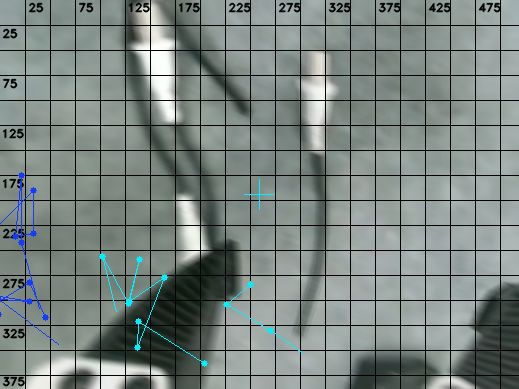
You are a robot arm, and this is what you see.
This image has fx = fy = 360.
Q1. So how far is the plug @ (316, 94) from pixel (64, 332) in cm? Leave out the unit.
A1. 19.4

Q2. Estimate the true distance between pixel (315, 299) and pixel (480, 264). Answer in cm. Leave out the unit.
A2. 13.3

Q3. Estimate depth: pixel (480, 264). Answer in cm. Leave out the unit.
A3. 27.7

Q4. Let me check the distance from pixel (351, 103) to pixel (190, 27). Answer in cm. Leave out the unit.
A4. 9.9

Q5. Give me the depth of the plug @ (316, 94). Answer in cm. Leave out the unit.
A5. 19.8

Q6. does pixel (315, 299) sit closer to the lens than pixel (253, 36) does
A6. No.

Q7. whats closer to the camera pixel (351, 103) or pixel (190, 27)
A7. pixel (190, 27)

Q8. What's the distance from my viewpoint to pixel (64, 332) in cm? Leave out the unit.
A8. 20.8

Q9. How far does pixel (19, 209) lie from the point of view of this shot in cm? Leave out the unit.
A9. 18.7

